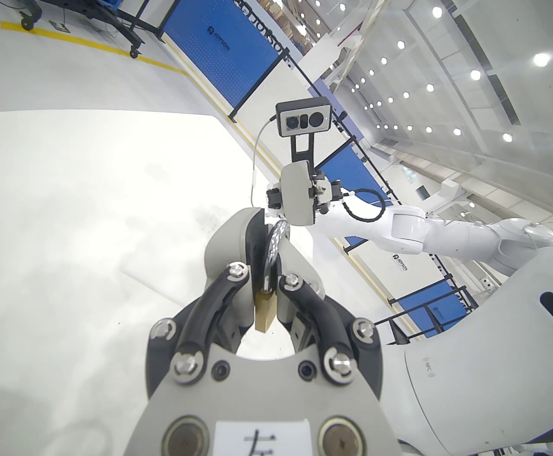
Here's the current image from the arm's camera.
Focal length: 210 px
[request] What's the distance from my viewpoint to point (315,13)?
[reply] Roughly 500 cm.
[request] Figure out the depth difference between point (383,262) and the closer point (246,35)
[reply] Roughly 152 cm.
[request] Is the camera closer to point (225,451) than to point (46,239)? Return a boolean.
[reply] True
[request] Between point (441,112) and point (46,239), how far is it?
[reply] Roughly 664 cm.
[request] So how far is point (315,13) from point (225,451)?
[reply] Roughly 761 cm.
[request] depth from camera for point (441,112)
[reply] Roughly 453 cm.
